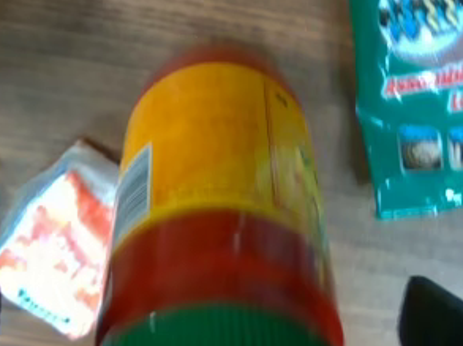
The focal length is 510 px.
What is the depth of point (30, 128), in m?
0.219
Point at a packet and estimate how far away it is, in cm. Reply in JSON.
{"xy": [48, 258], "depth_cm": 20.8}
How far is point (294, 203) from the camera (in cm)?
12.8
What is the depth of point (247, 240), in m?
0.114
